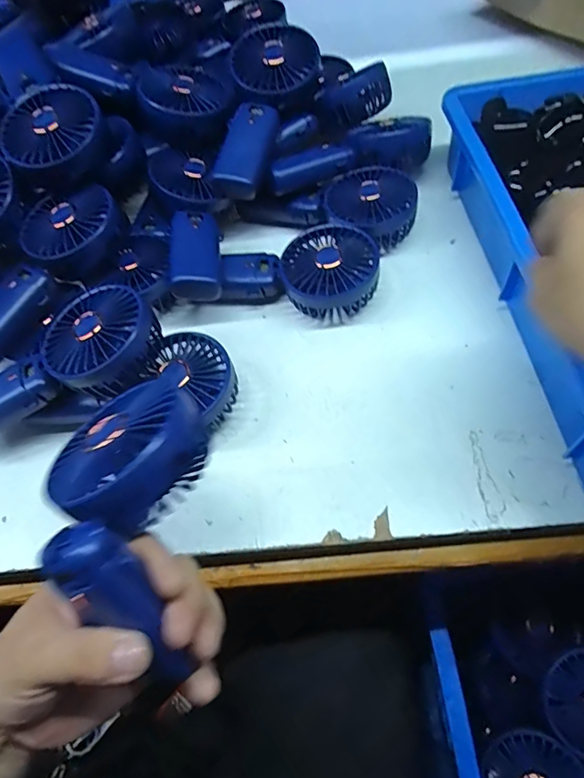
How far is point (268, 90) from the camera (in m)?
0.45
